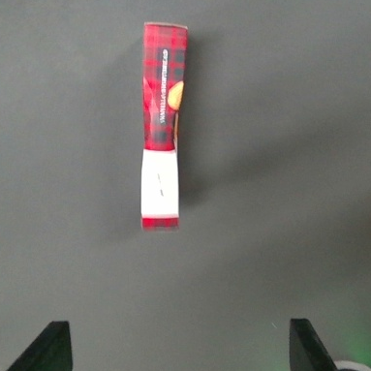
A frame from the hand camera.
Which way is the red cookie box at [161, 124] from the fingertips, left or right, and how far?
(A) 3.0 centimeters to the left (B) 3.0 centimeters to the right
(A)
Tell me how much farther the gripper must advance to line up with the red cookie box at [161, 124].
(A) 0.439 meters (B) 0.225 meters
(B)
